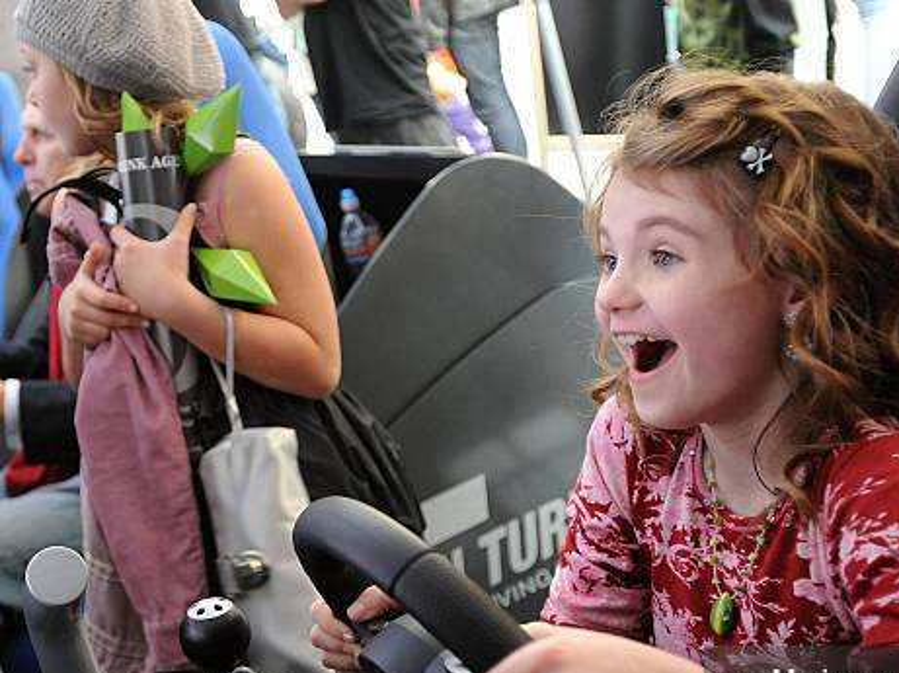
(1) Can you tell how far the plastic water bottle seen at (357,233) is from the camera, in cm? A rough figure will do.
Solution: 304 cm
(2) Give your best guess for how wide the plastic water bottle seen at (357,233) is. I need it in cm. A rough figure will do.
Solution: 6 cm
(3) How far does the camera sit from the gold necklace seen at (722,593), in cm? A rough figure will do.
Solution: 159 cm
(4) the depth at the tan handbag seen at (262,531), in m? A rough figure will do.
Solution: 2.19 m
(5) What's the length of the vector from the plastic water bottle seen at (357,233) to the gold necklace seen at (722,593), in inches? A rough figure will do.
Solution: 63 in
